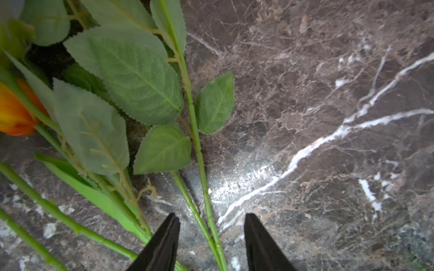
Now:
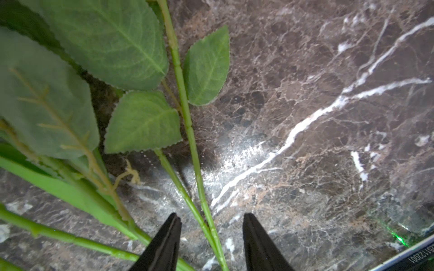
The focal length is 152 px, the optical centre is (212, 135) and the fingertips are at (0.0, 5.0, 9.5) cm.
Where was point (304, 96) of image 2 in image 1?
[305, 126]
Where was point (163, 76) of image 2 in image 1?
[179, 112]
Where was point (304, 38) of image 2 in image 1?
[301, 76]
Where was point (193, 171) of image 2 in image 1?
[202, 189]
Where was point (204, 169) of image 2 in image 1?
[212, 188]
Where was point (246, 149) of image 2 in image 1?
[250, 172]
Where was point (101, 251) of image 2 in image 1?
[122, 254]
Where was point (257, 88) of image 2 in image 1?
[259, 118]
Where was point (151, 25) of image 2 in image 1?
[171, 78]
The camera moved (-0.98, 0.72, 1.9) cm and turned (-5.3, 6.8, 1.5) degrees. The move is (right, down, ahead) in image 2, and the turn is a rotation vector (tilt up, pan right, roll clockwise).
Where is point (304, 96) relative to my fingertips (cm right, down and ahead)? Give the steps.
Same point in image 1: (305, 126)
Lens distortion: small
Corrected for the turn = (305, 126) rotated by (5.3, -6.8, -1.5) degrees = (282, 111)
Disparity in x = 282 - 304 = -22 px
Pixels from centre = 282 - 212 = 70 px
Depth = (focal length * move right - pixels from centre * move ahead) / disparity = (152 * (-0.98) - 70 * 1.9) / (-22) = (-148.96 - 133) / (-22) = -281.96 / (-22) = 12.8 cm
Right of the camera ~ 7.8 cm
Down from the camera ~ -3.0 cm
Offset = (right, down, depth) - fingertips = (7.8, -3.0, 12.8) - (0.0, 5.0, 9.5) = (7.8, -8.0, 3.3) cm
Would the fingertips close on that exact spot? no
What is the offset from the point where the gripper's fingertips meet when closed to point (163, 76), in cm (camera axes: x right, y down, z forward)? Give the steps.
Same point in image 1: (179, 112)
Lens distortion: small
Corrected for the turn = (179, 112) rotated by (5.3, -6.8, -1.5) degrees = (158, 97)
Disparity in y = 97 - 76 = 21 px
Pixels from centre = 97 - 135 = -38 px
Depth = (focal length * move down - pixels from centre * move ahead) / disparity = (152 * 0.72 - (-38) * 1.9) / 21 = (109.44 - (-72.2)) / 21 = 181.64 / 21 = 8.6 cm
Right of the camera ~ -2.8 cm
Down from the camera ~ -3.1 cm
Offset = (right, down, depth) - fingertips = (-2.8, -3.1, 8.6) - (0.0, 5.0, 9.5) = (-2.8, -8.1, -0.9) cm
Would the fingertips close on that exact spot? no
